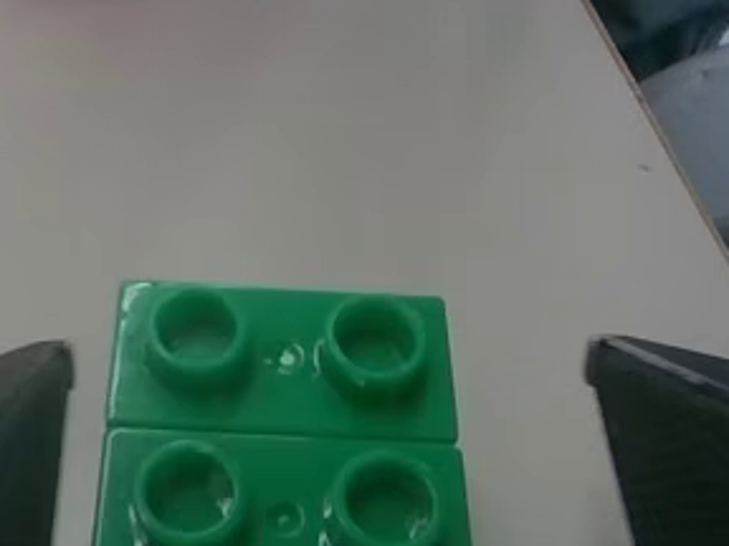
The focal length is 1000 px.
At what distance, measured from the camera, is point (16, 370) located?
8.4cm

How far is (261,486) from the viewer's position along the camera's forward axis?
0.302 ft

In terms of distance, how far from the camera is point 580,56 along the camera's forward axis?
18.6 centimetres

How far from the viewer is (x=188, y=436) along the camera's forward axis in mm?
93

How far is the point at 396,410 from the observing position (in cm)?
10.0

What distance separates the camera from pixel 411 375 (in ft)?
0.326

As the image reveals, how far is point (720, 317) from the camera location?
0.502 feet

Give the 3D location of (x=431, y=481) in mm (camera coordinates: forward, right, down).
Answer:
(93, 6, 19)

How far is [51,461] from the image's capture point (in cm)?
8.6

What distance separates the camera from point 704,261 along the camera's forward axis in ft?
0.526

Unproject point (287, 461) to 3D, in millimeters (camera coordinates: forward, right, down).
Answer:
(94, -7, 18)

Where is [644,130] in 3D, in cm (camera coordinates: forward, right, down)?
(17.7, 4.6, -2.4)

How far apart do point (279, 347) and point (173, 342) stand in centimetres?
1.1
